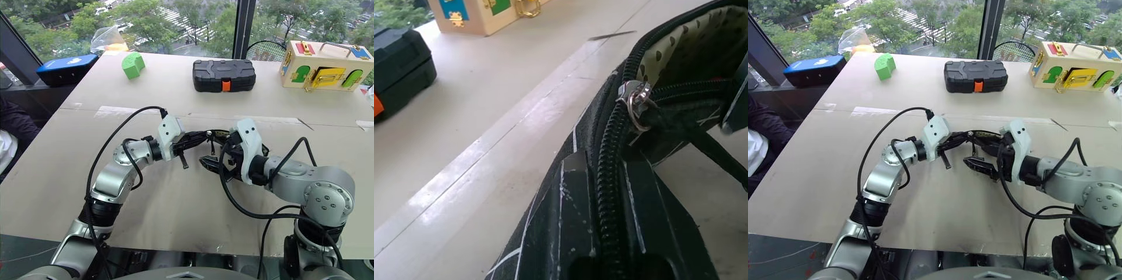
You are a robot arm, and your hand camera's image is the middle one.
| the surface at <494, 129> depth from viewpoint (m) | 0.253 |
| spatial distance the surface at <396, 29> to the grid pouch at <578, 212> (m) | 0.329 |
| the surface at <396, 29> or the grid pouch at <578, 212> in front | grid pouch at <578, 212> |
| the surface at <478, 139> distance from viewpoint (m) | 0.247 |
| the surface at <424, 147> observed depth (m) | 0.249 |
